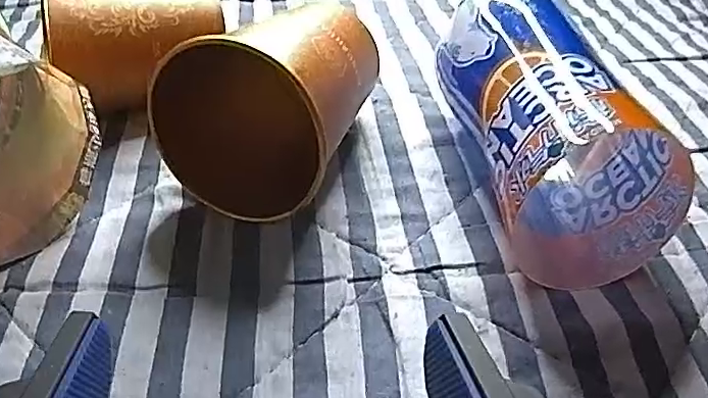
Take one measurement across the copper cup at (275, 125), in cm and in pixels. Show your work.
Actual size ≈ 6.7 cm
Endpoints: (244, 28), (301, 208)
Size in pixels = √((301 - 244)² + (208 - 28)²) = 189 px
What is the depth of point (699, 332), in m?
0.168
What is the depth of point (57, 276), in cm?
22.1
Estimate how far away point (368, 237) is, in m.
0.227
